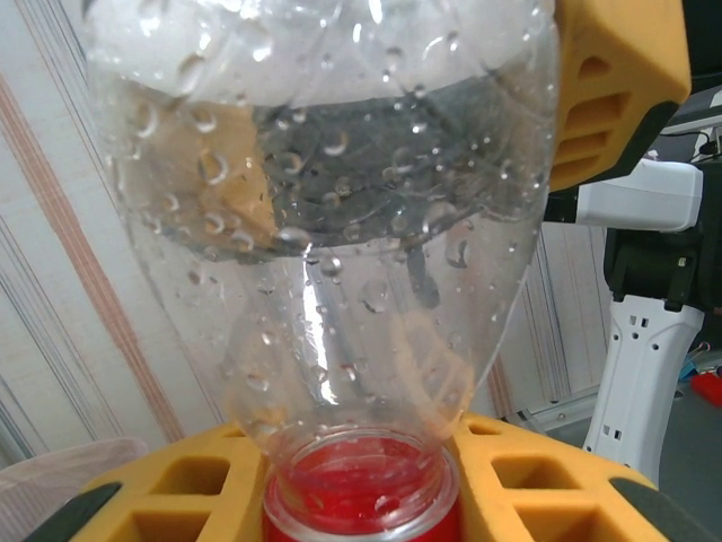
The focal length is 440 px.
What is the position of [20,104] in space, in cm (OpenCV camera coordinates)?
(-42.4, -20.6, 54.9)

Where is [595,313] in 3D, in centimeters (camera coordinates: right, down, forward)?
(38.6, 7.3, 70.7)

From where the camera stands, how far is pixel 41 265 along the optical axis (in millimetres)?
611

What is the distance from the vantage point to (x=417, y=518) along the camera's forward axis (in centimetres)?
6.2

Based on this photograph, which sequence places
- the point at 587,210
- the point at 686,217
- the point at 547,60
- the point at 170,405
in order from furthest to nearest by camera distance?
1. the point at 170,405
2. the point at 686,217
3. the point at 587,210
4. the point at 547,60

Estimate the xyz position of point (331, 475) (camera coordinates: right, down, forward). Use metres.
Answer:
(-0.004, 0.029, 0.062)

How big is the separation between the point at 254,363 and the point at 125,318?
26.36 inches

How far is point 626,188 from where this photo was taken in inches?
12.66

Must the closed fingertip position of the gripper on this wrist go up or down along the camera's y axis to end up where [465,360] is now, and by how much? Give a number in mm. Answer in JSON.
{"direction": "up", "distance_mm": 20}

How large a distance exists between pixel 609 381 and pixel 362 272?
43.2 centimetres

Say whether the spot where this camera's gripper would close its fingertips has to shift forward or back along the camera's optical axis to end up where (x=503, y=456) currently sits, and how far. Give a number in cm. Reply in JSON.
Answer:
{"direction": "back", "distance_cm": 2.3}

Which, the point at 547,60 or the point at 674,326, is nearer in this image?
the point at 547,60

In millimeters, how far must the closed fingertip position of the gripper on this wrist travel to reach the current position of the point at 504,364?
682

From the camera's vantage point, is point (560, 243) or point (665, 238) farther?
point (560, 243)

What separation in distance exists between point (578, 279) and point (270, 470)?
2.351 ft

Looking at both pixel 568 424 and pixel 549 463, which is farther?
pixel 568 424

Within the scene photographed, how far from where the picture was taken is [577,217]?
29.9 centimetres

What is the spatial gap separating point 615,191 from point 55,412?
0.797m

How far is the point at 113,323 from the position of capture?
0.645m

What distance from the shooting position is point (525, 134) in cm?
6.1

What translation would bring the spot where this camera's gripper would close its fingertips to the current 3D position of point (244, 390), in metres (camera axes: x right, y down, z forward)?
(-0.017, -0.016, -0.029)

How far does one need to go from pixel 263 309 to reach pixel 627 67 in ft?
0.229

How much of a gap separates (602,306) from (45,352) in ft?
2.837

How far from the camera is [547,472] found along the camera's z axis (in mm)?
67

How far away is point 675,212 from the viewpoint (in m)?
0.352

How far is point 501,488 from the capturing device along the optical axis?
6.1 cm

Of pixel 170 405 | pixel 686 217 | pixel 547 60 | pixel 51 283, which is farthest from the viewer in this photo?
pixel 170 405
